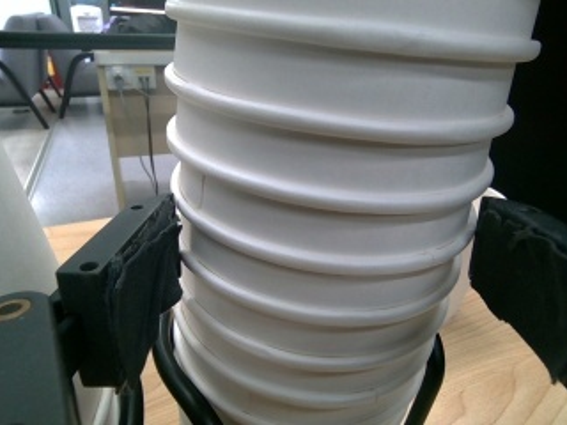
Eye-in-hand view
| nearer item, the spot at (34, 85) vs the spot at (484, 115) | the spot at (484, 115) |
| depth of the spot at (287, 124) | 6 centimeters |
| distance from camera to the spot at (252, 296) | 8 centimeters |
